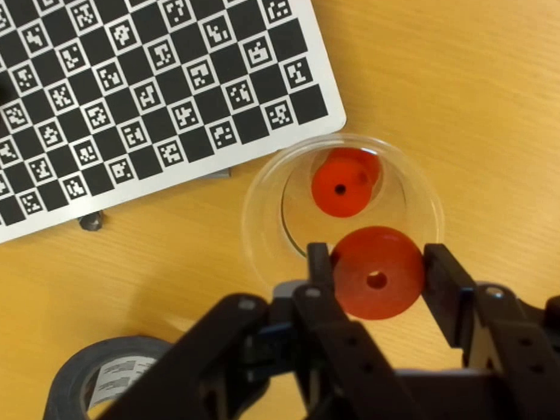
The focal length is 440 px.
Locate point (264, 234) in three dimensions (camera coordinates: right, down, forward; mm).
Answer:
(-12, 18, 332)

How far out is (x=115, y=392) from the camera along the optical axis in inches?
14.52

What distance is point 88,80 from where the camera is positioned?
302mm

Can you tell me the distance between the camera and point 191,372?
0.306 ft

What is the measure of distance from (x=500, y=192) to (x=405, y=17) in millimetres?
131

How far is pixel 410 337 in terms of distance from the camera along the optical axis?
13.47 inches

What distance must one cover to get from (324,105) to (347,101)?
25 mm

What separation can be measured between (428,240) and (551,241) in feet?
0.27

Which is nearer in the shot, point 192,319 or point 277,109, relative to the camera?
point 277,109

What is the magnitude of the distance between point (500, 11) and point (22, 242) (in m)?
0.39

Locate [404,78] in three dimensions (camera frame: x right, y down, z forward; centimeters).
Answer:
(7.9, -8.4, 28.0)

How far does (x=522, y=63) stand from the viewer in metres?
0.27

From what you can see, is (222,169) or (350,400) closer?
(350,400)

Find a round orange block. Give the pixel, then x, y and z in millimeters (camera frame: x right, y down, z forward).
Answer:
(352,299), at (28, 35, 170)

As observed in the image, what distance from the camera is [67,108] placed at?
31.1 centimetres

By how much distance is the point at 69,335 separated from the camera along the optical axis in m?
0.40

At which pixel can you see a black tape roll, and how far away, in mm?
[67, 377], 319 mm

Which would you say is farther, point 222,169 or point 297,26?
point 222,169

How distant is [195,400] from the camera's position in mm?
87
